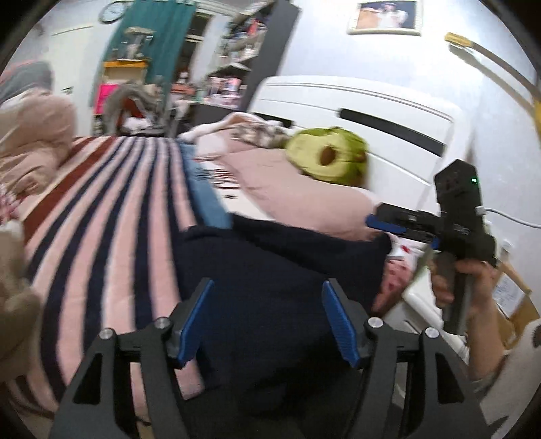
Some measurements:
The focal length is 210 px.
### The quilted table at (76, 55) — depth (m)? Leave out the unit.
Quilted table not found

### which is nearer, the point at (193, 71) or the point at (159, 195)
point at (159, 195)

### The point at (284, 123) is how far from the camera (m)? Leave out the unit.
1.134

### What's the depth to the striped bed at (112, 216) (m)? Leave out the unit.
0.354

